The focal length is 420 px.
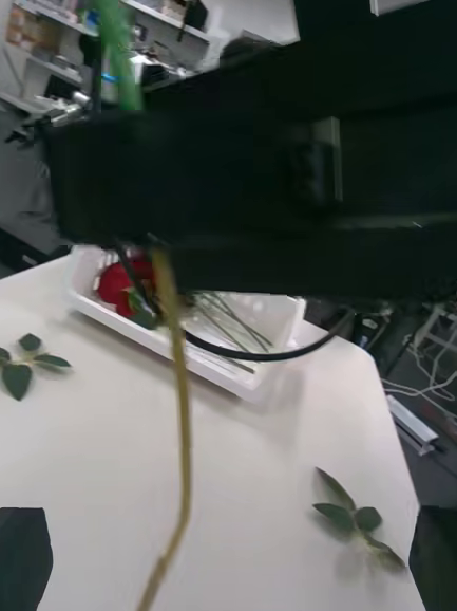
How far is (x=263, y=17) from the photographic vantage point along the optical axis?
4600 millimetres

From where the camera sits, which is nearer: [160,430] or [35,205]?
[160,430]

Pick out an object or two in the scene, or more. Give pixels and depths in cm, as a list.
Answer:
- red flower [125,282]: 70.1 cm

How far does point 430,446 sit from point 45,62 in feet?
18.53

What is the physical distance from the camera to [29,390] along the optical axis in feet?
1.58

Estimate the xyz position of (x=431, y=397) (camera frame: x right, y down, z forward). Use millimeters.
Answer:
(1516, 693, 3048)

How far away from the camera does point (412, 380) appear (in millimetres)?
3177

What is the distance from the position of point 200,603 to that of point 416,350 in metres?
3.94

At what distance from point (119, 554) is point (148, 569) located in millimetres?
28

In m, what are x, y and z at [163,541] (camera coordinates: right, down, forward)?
(-0.061, 0.221, 0.381)

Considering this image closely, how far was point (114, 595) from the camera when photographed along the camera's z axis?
0.32m

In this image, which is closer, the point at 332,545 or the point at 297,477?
the point at 332,545

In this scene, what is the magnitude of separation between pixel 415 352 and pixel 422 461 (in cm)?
175.3

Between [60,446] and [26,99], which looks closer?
[60,446]

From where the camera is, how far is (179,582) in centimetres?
35.2

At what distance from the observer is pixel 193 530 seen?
0.41 m

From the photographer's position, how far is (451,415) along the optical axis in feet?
9.52

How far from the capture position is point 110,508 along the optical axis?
389 millimetres
